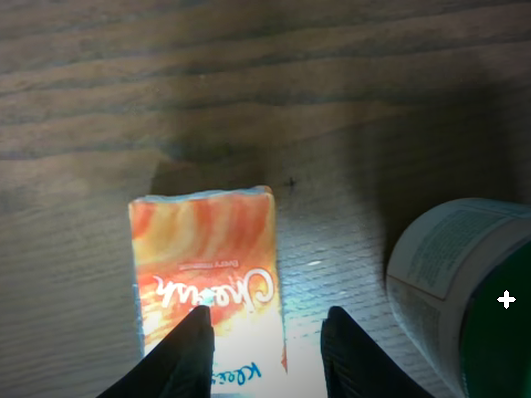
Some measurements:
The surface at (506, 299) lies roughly 5.9 cm from the fingertips.
